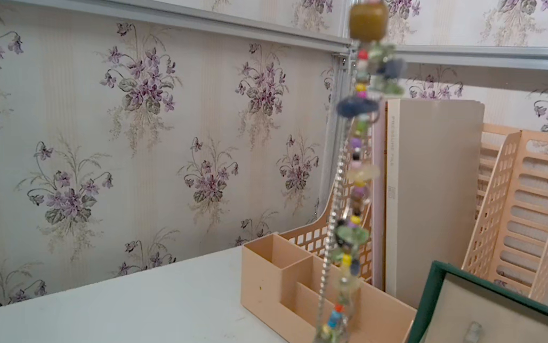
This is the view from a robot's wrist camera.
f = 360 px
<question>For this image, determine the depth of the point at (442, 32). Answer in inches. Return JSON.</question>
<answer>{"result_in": 26.1}</answer>
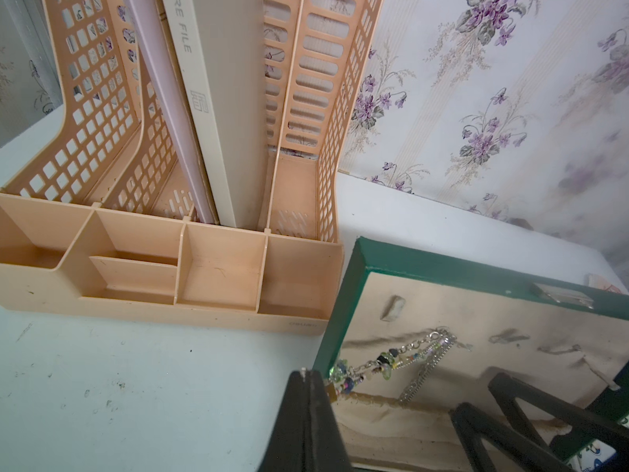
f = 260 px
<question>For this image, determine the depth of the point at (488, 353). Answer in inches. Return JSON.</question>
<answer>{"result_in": 7.7}</answer>
